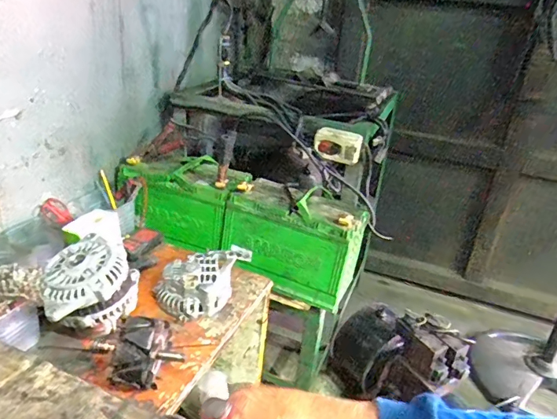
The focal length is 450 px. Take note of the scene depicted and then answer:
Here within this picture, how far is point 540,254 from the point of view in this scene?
1686 millimetres

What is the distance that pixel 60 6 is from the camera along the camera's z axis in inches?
34.02

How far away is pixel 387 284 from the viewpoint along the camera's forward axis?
5.895 feet

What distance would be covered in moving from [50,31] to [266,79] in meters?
0.648

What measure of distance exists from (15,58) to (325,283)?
75.4 cm

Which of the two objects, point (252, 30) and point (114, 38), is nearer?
point (114, 38)

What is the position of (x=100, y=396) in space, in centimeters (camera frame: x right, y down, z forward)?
(-23.2, 24.3, 58.1)

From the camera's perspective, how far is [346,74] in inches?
63.66

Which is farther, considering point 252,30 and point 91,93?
point 252,30

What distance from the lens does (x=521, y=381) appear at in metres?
1.368

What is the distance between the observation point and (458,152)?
1552mm

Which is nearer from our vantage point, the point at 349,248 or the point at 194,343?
the point at 194,343

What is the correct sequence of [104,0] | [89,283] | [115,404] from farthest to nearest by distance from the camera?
[104,0]
[89,283]
[115,404]

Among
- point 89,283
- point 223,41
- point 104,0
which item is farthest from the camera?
point 223,41

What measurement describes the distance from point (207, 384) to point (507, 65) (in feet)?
4.906

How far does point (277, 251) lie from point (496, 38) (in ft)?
3.783

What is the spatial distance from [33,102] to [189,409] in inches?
30.66

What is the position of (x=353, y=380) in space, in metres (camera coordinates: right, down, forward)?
(0.221, 0.504, 1.334)

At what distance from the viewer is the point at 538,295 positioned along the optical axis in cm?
165.0

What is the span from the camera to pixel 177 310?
83.6 centimetres

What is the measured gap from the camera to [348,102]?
4.172 ft

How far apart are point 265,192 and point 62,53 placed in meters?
0.525

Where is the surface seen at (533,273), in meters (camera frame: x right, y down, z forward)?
(0.970, 0.245, 1.718)
